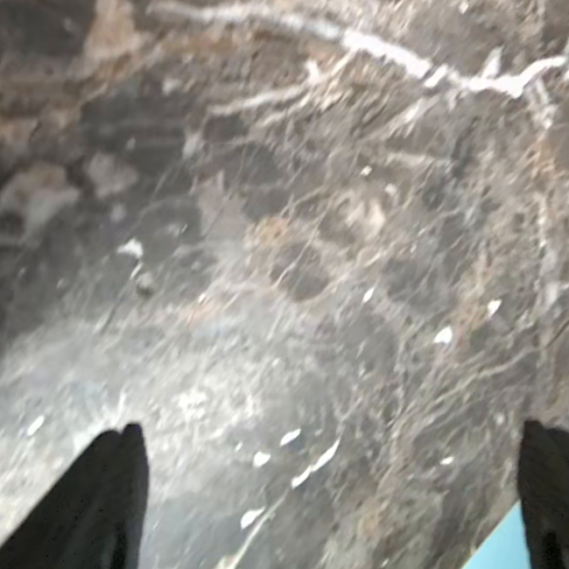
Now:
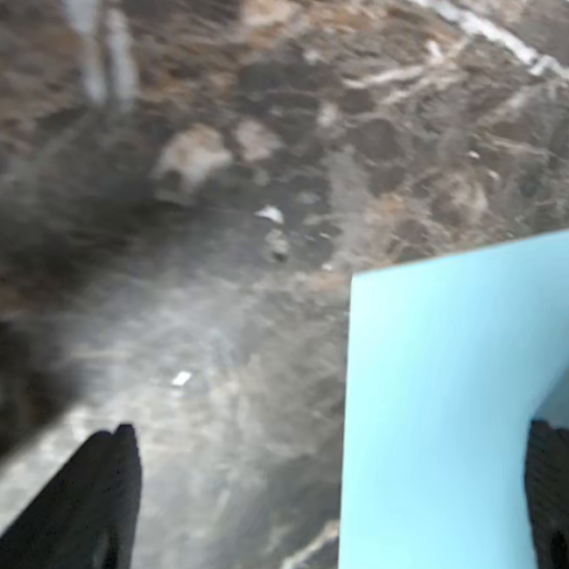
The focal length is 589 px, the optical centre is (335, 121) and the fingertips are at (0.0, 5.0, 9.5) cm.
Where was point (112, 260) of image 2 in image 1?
out of view
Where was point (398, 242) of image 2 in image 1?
[284, 266]
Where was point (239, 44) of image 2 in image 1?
[83, 79]
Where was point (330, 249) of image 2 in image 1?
[205, 279]
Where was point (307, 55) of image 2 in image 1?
[164, 85]
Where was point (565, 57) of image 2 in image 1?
[463, 66]
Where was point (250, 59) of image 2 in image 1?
[96, 94]
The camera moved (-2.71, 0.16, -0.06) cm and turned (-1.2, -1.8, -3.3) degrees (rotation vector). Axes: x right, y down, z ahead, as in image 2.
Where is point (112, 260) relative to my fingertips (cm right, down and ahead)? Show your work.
In image 1: out of view, so can't triangulate
Depth by eye ≈ 10.8 cm
Right of the camera = (x − centre x) × depth / focal length = (112 − 335) × 10.8 / 589 = -4.1 cm
Down from the camera = (y − centre y) × depth / focal length = (260 − 121) × 10.8 / 589 = 2.5 cm
From the fingertips = (right, down, depth) − fingertips = (-4.1, 2.5, 10.8) − (0.0, 5.0, 9.5) = (-4.1, -2.5, 1.3) cm
Between the fingers? no
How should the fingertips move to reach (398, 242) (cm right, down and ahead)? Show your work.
In image 1: (284, 266)
Lens distortion: small
With the camera's turn undone = (284, 266) rotated by (1.2, 1.8, 3.3) degrees = (295, 250)
Parallax in x = 295 − 398 = -103 px
Pixels from centre = 295 − 335 = -40 px
Depth = (focal length × move right − pixels from centre × move ahead) / parallax = (589 × (-2.71) − (-40) × (-0.06)) / (-103) = (-1596.19 − 2.4) / (-103) = -1598.59 / (-103) = 15.5 cm
Right of the camera ≈ 1.7 cm
Down from the camera ≈ 3.0 cm
From the fingertips = (right, down, depth) − fingertips = (1.7, 3.0, 15.5) − (0.0, 5.0, 9.5) = (1.7, -2.0, 6.0) cm
Between the fingers? no
